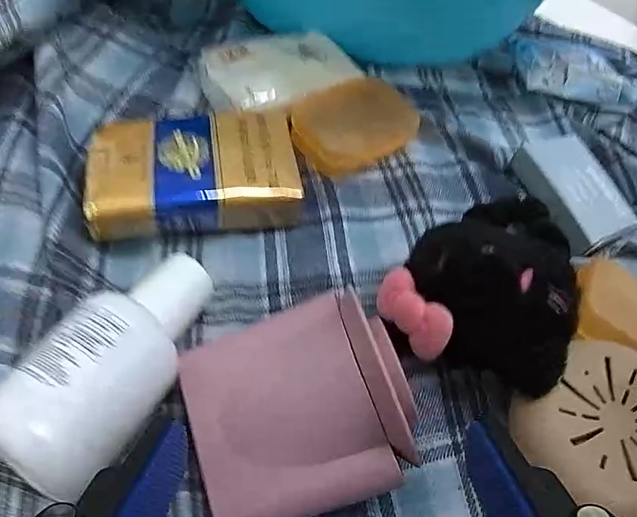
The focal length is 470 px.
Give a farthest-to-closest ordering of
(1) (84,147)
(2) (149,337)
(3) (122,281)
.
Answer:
(1) (84,147)
(3) (122,281)
(2) (149,337)

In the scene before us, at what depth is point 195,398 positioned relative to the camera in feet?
0.42

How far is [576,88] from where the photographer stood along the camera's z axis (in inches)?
9.96

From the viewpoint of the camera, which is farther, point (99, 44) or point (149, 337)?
point (99, 44)

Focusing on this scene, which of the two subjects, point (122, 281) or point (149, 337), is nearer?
point (149, 337)

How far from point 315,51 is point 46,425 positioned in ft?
0.69

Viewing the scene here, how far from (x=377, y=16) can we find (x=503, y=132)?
99 millimetres

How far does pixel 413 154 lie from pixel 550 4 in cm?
38.2

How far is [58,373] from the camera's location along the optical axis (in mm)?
105

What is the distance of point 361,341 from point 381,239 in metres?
0.08

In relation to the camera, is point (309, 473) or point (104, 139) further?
point (104, 139)

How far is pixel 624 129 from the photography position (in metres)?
0.25

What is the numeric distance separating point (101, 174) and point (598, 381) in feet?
0.67

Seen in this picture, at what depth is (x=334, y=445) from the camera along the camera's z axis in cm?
11.7

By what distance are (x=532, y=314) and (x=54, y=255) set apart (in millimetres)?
168

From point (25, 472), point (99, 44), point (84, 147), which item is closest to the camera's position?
point (25, 472)

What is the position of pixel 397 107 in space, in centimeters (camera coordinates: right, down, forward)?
(3.9, -7.6, 22.3)

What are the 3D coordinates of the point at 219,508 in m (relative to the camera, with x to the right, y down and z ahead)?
(-0.029, 0.070, 0.116)

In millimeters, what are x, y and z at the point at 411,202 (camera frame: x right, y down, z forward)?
(42, -26, 207)

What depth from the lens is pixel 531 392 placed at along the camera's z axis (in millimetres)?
135

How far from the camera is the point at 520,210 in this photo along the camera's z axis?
0.656 ft

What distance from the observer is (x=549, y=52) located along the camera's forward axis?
24.8cm

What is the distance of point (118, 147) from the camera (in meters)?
0.17
